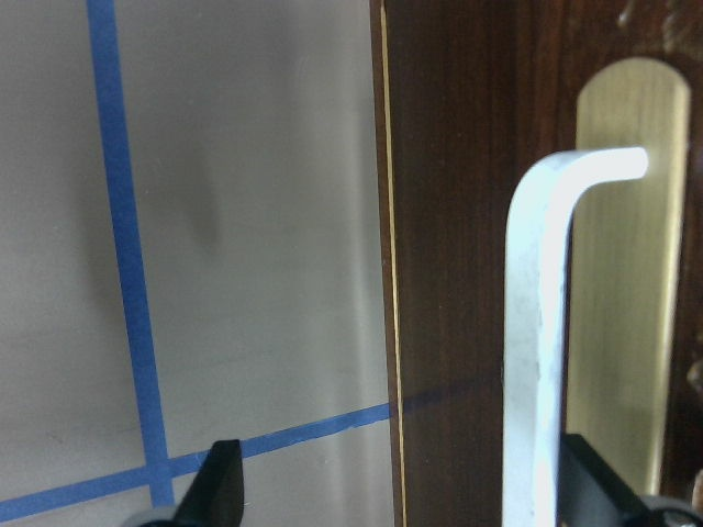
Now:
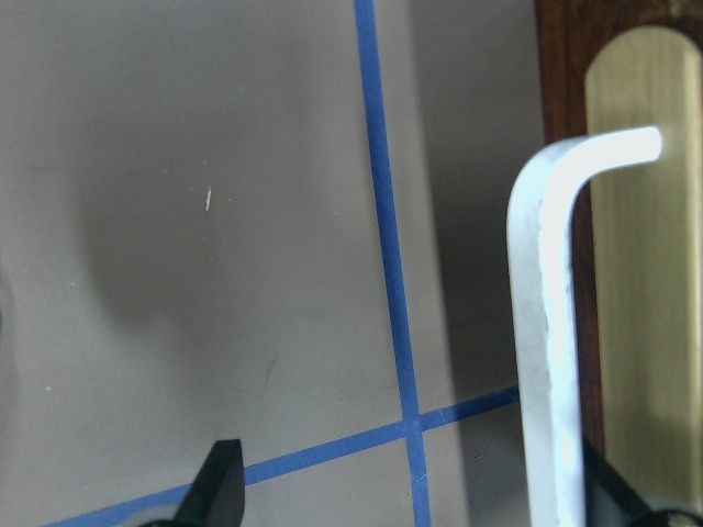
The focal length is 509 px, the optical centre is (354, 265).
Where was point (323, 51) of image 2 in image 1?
[41, 35]
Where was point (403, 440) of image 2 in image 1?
[146, 488]
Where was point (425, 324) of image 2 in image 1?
[178, 359]
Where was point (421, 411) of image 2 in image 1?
[171, 455]
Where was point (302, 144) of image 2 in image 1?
[9, 143]
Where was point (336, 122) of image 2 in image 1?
[58, 120]
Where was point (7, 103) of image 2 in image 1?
out of view
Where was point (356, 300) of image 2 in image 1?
[84, 329]
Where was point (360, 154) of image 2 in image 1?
[92, 160]
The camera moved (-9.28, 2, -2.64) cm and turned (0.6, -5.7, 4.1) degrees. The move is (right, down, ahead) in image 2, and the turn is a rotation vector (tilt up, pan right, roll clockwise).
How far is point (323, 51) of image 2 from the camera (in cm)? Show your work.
In image 1: (41, 35)
Lens distortion: small
Without the rotation = (41, 35) rotated by (-0.6, 5.7, -4.1) degrees = (94, 74)
Disparity in x = 94 - 323 = -229 px
Pixels from centre = 94 - 354 = -260 px
Depth = (focal length · move right - pixels from centre · move ahead) / disparity = (509 · (-9.28) - (-260) · (-2.64)) / (-229) = (-4723.52 - 686.4) / (-229) = -5409.92 / (-229) = 23.6 cm
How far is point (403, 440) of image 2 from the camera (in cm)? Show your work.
In image 1: (146, 488)
Lens distortion: small
Without the rotation = (146, 488) rotated by (-0.6, 5.7, -4.1) degrees = (218, 499)
Disparity in x = 218 - 403 = -185 px
Pixels from centre = 218 - 354 = -136 px
Depth = (focal length · move right - pixels from centre · move ahead) / disparity = (509 · (-9.28) - (-136) · (-2.64)) / (-185) = (-4723.52 - 359.04) / (-185) = -5082.56 / (-185) = 27.5 cm
